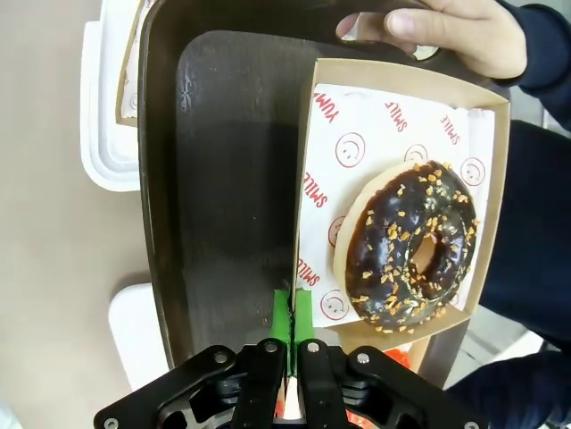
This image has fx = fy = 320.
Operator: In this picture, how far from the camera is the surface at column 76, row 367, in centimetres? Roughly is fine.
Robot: About 35 cm
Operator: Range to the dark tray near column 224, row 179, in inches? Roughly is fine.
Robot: About 6 in
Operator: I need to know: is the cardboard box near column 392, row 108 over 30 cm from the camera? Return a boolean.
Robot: False
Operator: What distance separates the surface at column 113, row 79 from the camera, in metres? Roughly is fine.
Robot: About 0.27 m
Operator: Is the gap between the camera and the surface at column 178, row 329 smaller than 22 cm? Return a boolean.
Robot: True
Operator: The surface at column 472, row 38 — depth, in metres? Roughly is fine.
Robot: About 0.14 m
